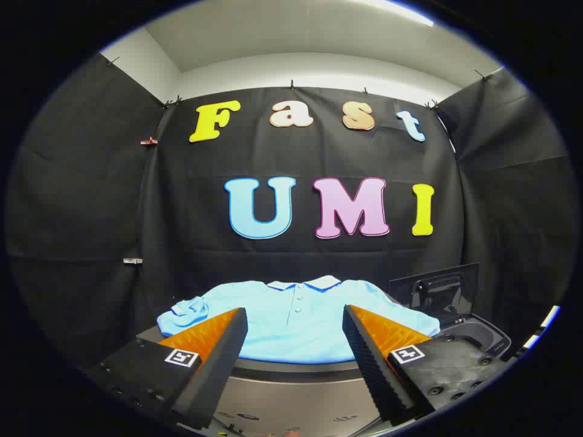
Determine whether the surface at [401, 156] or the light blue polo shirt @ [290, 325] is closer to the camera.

The light blue polo shirt @ [290, 325]

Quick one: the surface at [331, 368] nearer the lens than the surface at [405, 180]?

Yes

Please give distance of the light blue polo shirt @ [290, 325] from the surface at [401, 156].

1061 millimeters

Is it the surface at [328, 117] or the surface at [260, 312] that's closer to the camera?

The surface at [260, 312]

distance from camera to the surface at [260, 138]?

904 millimeters

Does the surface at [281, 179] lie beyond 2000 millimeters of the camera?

No

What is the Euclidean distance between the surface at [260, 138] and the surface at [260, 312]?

896 millimeters

